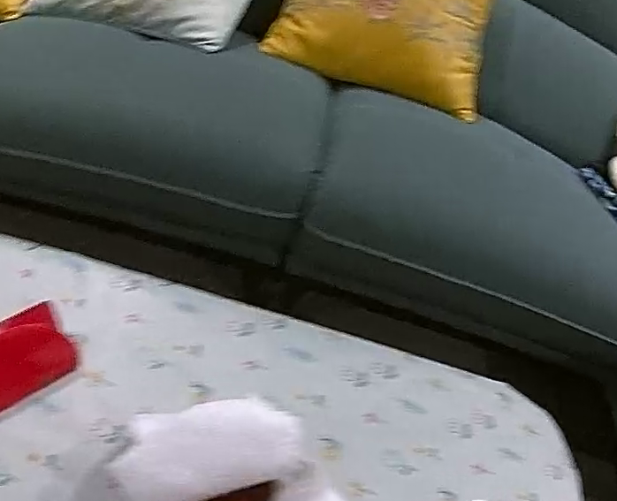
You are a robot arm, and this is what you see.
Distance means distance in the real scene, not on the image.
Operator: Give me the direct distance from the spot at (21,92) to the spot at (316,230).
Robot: about 50 centimeters
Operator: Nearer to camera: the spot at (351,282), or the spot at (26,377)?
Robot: the spot at (26,377)
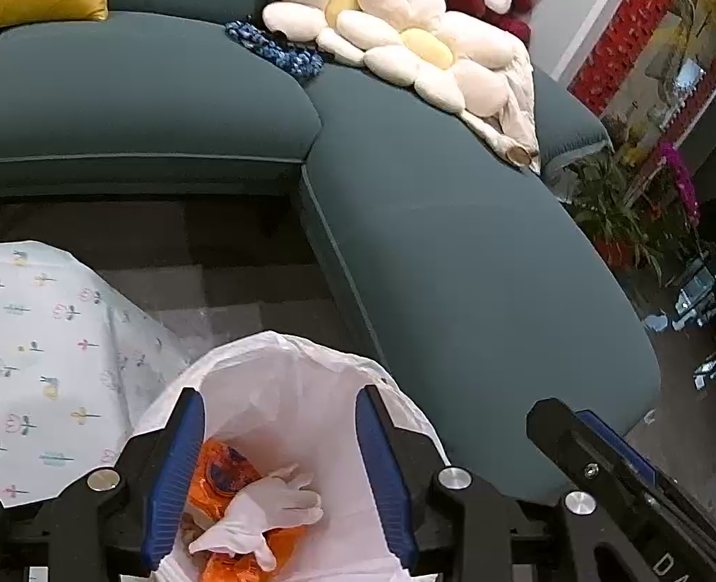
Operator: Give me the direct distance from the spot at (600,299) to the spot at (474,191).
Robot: about 37 centimeters
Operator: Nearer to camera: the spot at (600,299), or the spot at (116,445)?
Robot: the spot at (116,445)
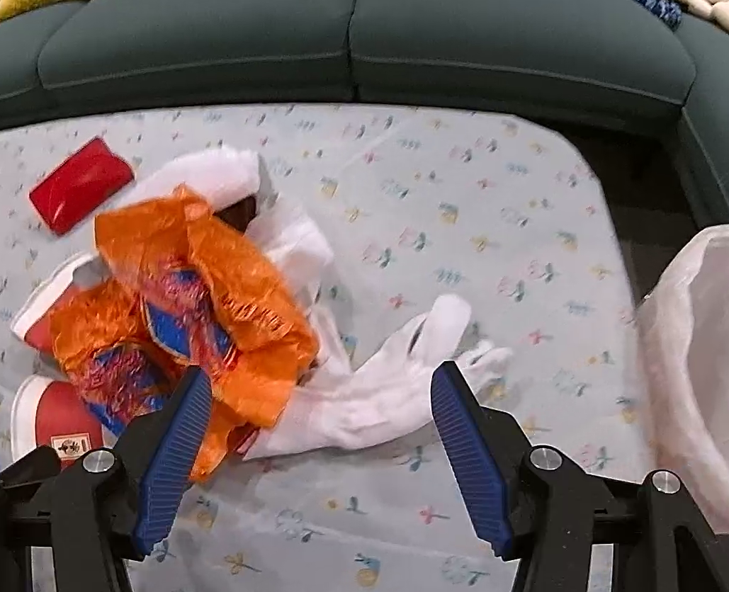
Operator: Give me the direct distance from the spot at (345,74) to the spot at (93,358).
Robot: about 69 centimeters
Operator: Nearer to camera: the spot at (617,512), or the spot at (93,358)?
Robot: the spot at (617,512)
